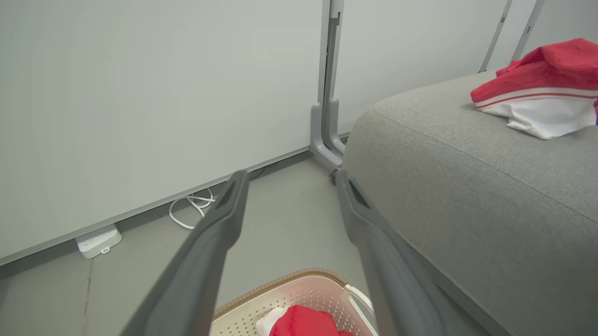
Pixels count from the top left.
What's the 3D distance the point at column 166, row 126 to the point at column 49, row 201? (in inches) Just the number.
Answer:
12.0
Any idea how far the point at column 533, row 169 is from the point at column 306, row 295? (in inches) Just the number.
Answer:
15.8
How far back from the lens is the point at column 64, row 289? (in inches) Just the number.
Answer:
19.8
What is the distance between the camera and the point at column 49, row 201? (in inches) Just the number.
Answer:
19.0
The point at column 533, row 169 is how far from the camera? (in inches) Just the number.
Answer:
11.9
